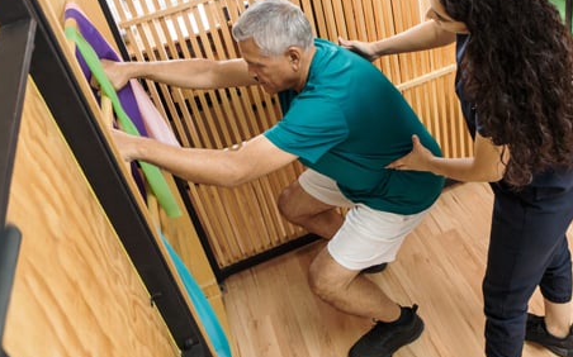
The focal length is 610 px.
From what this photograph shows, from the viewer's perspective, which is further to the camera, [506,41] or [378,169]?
[378,169]

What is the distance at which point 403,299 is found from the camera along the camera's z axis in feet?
8.21

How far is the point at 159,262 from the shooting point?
1.32 meters

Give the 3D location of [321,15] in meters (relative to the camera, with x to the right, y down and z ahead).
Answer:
(0.13, -0.61, 2.27)

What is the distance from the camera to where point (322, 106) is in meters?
1.75

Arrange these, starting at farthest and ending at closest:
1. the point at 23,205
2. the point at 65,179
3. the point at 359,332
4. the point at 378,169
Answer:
the point at 359,332, the point at 378,169, the point at 65,179, the point at 23,205

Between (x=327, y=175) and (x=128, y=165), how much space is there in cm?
85

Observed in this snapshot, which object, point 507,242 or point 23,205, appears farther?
point 507,242

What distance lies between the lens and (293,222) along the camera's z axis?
8.32 ft

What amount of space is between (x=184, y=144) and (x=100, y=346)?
1.48 meters

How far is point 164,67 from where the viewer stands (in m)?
2.02

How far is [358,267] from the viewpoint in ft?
7.07

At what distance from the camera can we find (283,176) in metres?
2.61

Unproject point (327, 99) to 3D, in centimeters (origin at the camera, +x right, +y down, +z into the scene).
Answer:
(12, -23, 177)

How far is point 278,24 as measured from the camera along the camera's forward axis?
5.70 ft

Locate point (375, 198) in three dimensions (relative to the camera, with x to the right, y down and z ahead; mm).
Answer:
(305, 65, 2078)

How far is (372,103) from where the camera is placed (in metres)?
1.86

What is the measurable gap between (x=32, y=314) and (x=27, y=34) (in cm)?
37

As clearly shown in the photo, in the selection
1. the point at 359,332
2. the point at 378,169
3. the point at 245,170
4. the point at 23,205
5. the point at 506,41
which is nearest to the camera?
the point at 23,205

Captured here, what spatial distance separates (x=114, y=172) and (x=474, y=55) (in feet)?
2.94

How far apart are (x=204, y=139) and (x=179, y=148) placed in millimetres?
829

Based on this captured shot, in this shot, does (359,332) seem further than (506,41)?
Yes

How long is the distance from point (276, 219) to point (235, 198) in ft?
0.80
